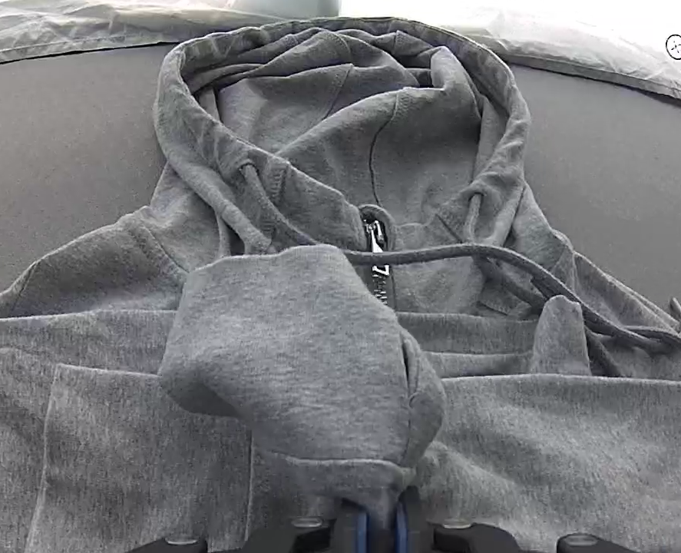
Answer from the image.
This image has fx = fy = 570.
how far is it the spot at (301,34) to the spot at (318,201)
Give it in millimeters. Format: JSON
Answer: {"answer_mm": 192}
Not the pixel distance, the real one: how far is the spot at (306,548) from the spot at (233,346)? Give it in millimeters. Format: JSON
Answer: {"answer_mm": 65}
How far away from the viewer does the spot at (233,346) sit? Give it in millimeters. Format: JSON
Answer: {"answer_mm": 150}
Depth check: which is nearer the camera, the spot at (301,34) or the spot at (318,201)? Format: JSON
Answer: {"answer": "spot at (318,201)"}
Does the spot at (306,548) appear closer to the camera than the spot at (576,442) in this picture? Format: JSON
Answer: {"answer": true}
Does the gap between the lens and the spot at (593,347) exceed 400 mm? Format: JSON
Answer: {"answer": false}
